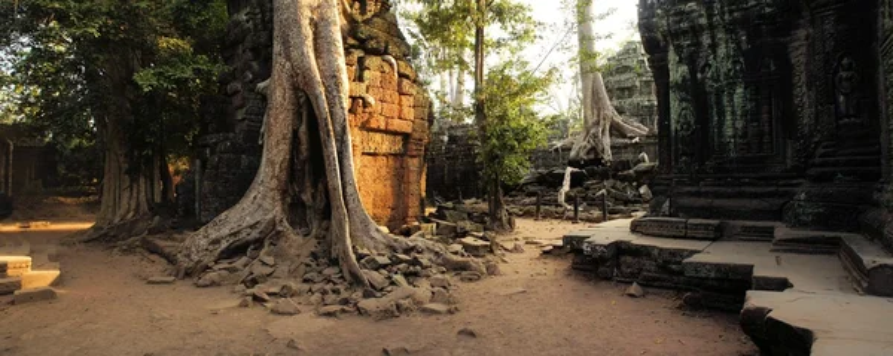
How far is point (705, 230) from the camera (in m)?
5.09
